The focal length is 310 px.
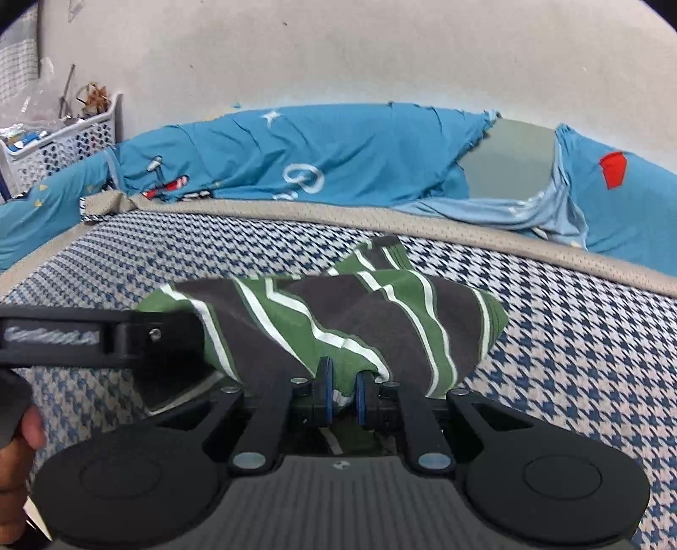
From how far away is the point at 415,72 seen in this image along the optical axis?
40.8cm

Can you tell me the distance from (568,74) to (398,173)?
0.341m

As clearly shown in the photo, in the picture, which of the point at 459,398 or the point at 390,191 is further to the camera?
the point at 390,191

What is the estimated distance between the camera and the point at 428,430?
0.068 meters

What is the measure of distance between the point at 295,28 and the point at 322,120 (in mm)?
223

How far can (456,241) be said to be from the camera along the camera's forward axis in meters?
0.390

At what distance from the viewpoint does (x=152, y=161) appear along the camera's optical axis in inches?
23.74

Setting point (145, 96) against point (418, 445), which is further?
point (145, 96)

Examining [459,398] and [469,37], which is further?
[469,37]

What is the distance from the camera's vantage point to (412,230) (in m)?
0.410

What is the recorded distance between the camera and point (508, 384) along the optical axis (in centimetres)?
22.7

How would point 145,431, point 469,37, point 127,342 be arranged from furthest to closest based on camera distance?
point 469,37
point 127,342
point 145,431

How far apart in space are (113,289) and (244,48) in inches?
20.51

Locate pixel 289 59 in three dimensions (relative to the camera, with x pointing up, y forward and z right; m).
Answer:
(0.440, 0.467, -0.096)

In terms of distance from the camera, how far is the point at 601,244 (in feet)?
1.078

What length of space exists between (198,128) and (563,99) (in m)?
0.674

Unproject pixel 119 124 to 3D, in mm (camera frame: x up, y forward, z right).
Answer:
(534, 706, -697)

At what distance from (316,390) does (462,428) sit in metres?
0.048

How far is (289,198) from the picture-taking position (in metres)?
0.491

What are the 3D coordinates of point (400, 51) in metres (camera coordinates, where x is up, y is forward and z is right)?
(0.394, 0.395, 0.097)

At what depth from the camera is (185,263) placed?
41.4 cm

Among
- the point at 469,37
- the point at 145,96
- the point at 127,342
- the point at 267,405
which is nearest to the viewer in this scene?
the point at 267,405

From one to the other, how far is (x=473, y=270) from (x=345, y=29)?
45.5 cm
